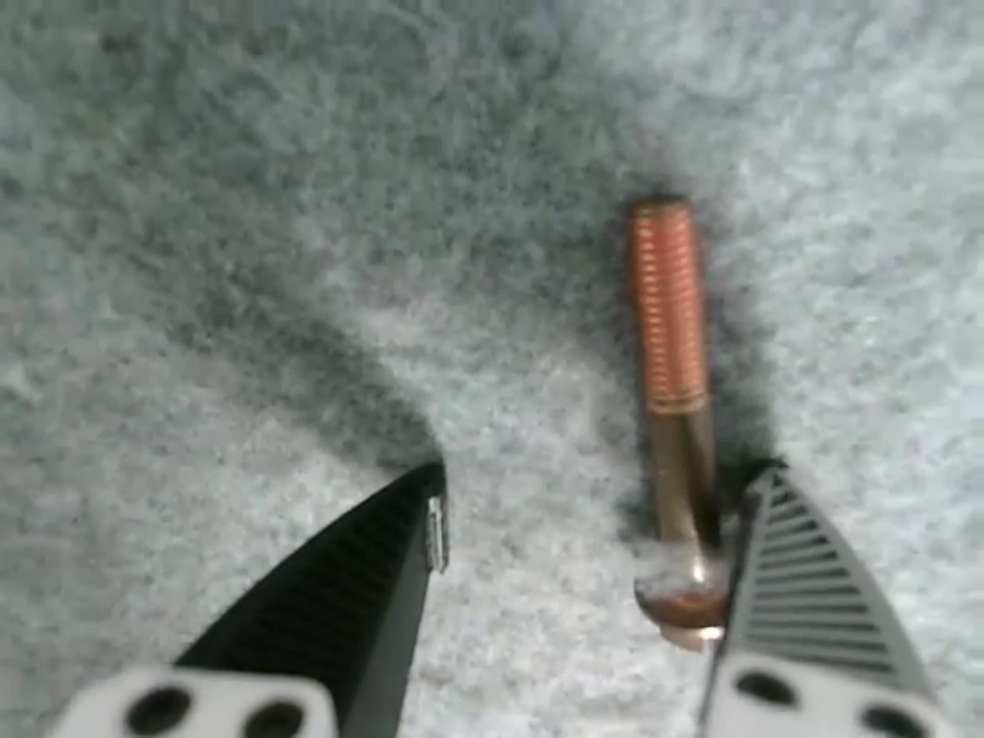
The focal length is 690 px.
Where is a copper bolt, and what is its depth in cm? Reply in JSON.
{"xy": [664, 257], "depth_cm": 10.0}
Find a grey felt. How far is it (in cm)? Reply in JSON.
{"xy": [312, 254], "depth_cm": 10.9}
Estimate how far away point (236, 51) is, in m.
0.10
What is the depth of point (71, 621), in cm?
14.8
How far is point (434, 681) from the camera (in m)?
0.15
